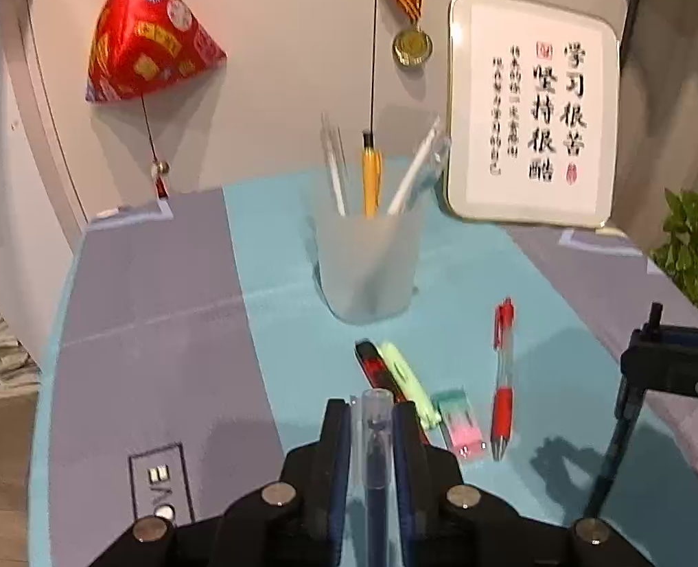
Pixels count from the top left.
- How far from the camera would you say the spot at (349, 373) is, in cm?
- 27.8 cm.
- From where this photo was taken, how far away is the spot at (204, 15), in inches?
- 19.1 in.
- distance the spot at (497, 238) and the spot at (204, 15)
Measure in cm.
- 49.9 cm.
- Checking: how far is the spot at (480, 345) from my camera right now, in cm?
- 29.4 cm.
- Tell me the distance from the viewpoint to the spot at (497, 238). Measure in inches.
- 15.2 in.
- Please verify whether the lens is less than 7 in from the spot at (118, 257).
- No.
